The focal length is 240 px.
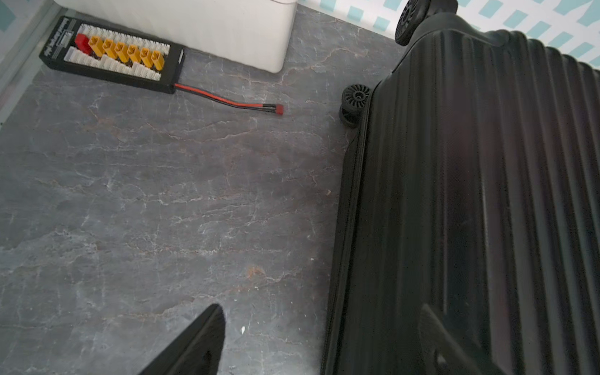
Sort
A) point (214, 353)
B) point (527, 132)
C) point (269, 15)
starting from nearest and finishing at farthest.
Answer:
point (214, 353), point (527, 132), point (269, 15)

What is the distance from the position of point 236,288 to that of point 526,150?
293 millimetres

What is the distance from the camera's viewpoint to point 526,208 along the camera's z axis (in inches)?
4.87

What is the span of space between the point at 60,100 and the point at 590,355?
1.658 ft

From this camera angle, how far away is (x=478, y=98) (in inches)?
5.62

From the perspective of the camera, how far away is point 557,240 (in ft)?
0.399

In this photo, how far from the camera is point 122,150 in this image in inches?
12.17

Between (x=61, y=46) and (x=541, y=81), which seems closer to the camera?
(x=541, y=81)

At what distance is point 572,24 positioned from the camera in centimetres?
42.1

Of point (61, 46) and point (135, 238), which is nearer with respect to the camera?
point (135, 238)

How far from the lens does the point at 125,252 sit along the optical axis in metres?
0.280

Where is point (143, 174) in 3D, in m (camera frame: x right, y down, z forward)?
(-0.187, -0.016, 0.306)

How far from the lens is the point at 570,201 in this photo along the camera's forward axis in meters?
0.131

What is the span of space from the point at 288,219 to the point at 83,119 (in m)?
0.272

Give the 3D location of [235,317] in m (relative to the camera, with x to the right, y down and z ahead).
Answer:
(-0.072, 0.138, 0.282)

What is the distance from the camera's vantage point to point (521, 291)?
0.359 feet

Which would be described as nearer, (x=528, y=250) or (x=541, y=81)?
(x=528, y=250)

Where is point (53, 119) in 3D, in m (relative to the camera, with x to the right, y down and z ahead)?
(-0.287, -0.075, 0.304)

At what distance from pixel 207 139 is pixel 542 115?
0.341 m

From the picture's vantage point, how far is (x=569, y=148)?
0.144 metres

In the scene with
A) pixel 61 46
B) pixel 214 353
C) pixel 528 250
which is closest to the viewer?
pixel 214 353

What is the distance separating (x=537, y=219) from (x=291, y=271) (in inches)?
9.66

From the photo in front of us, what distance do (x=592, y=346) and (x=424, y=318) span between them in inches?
4.12
